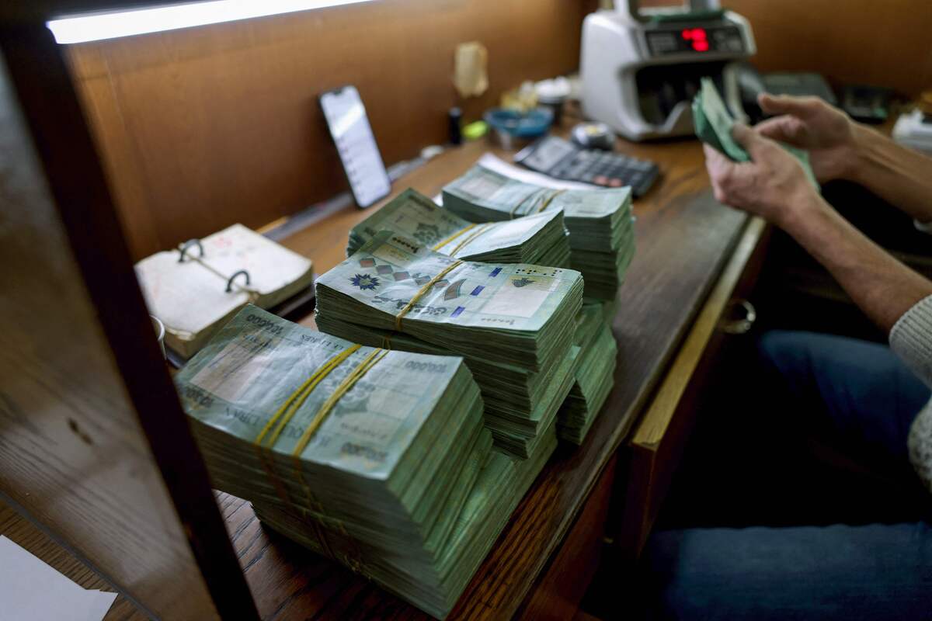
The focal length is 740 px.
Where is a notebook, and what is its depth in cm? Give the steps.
Pixel: (218, 282)
Endpoints: (147, 304), (309, 260)
Apparent size = √((309 − 147)² + (304 − 260)²) = 168 px
Physical size ≈ 14.5 cm
Distance = focal length × physical size / apparent size = 740 × 14.5 / 168 = 63.9 cm
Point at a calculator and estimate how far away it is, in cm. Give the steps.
Pixel: (587, 166)
Endpoints: (518, 153), (656, 178)
Apparent size = √((656 − 518)² + (178 − 153)²) = 140 px
Physical size ≈ 17.2 cm
Distance = focal length × physical size / apparent size = 740 × 17.2 / 140 = 90.9 cm
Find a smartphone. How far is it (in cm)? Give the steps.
Pixel: (356, 145)
Endpoints: (335, 88), (376, 201)
Apparent size = √((376 − 335)² + (201 − 88)²) = 120 px
Physical size ≈ 13.4 cm
Distance = focal length × physical size / apparent size = 740 × 13.4 / 120 = 82.6 cm
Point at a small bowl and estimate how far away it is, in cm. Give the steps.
Pixel: (519, 124)
Endpoints: (489, 125), (553, 122)
Apparent size = √((553 − 489)² + (125 − 122)²) = 64 px
Physical size ≈ 8.6 cm
Distance = focal length × physical size / apparent size = 740 × 8.6 / 64 = 99.4 cm
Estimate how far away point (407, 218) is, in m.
0.55
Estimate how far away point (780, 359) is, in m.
0.83
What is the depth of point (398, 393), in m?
0.41
